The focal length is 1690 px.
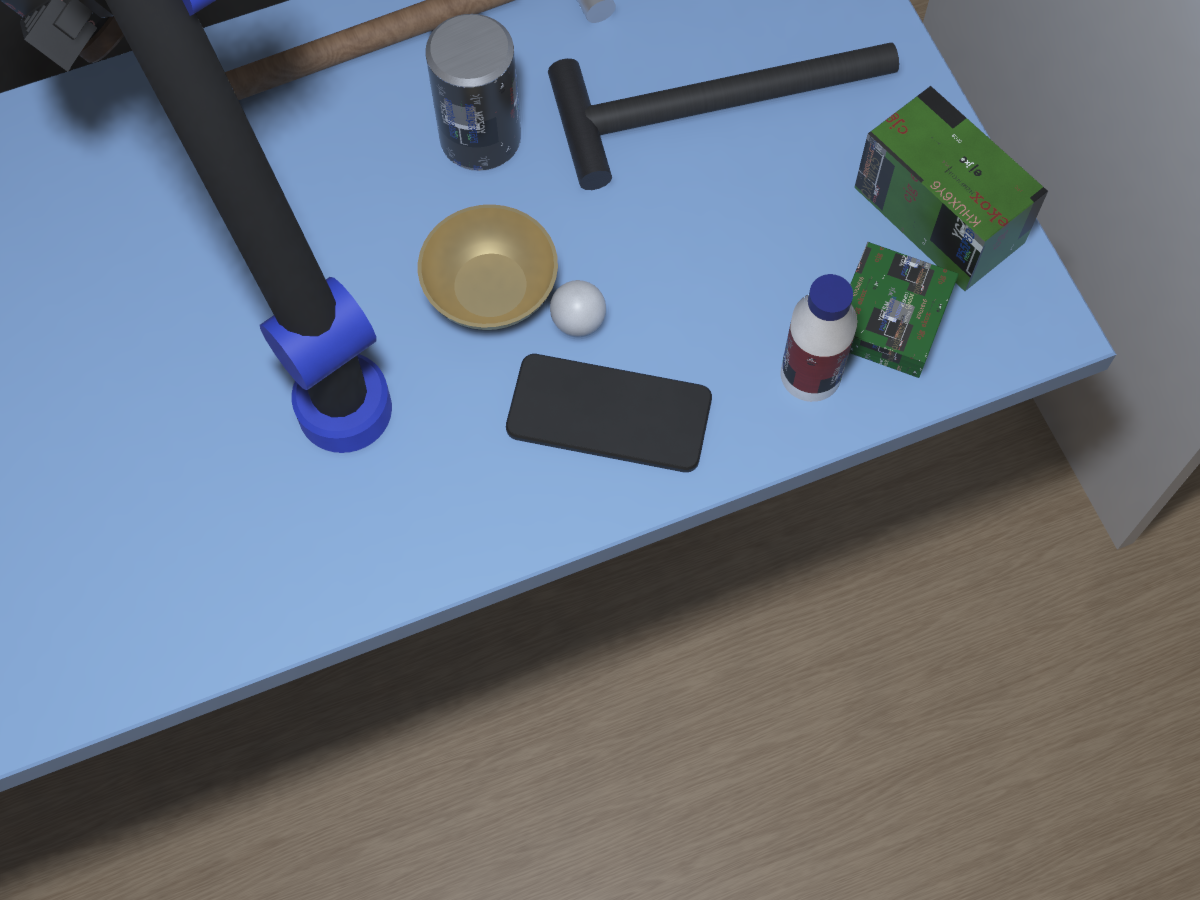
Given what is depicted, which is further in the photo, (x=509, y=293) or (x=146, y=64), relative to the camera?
(x=509, y=293)

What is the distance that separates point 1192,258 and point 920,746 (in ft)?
1.945

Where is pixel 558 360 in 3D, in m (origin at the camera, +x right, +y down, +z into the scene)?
(-0.031, -0.068, 1.278)

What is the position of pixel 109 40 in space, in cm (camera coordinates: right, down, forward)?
(-33.6, -28.0, 115.3)

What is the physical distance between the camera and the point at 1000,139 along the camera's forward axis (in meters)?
1.784

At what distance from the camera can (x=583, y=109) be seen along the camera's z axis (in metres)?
1.347

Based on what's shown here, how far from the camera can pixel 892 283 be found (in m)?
1.280

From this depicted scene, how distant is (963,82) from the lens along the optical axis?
1.821 metres

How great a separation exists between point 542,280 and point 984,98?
2.321 feet

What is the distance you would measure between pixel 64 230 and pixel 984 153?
0.718 m

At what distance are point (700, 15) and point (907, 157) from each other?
9.98 inches

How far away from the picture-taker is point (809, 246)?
1326mm

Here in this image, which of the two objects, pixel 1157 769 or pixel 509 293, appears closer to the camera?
pixel 509 293

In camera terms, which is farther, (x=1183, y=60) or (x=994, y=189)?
(x=1183, y=60)

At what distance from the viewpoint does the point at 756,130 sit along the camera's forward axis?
1.368 metres

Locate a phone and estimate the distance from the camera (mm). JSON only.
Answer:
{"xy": [609, 412], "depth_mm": 1261}

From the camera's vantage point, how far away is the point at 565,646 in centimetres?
182.9

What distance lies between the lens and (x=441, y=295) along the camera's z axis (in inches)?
50.98
